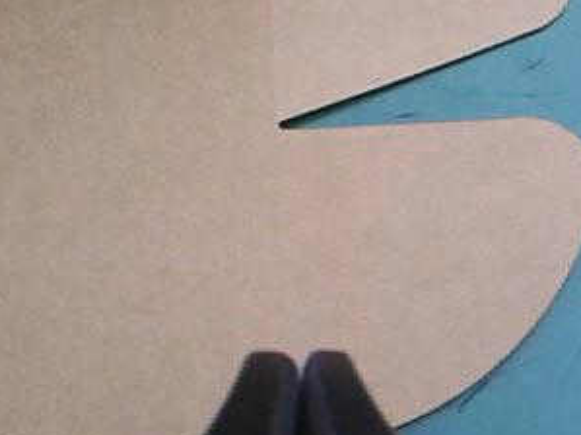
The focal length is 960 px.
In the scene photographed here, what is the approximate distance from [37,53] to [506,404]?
189 millimetres

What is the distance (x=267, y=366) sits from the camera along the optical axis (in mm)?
114

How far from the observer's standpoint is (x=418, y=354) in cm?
28.3

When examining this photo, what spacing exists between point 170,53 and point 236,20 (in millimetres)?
25

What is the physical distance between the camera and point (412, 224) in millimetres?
295

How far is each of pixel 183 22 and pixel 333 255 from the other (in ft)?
0.314

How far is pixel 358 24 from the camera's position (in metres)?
0.316

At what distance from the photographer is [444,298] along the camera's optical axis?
0.287m

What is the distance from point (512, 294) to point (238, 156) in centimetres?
9.5

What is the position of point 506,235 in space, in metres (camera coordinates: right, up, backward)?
(0.065, -0.005, -0.291)

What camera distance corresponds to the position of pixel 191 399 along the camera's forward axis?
0.285 m

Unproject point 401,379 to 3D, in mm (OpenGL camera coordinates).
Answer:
(32, -47, -281)

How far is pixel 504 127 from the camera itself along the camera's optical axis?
30.1cm

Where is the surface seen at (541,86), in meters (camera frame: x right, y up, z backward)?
(0.080, 0.042, -0.305)

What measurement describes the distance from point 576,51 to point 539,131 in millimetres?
30

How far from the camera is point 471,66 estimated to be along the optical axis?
309 mm

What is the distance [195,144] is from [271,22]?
0.049m

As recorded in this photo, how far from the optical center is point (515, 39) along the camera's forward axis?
0.310 meters
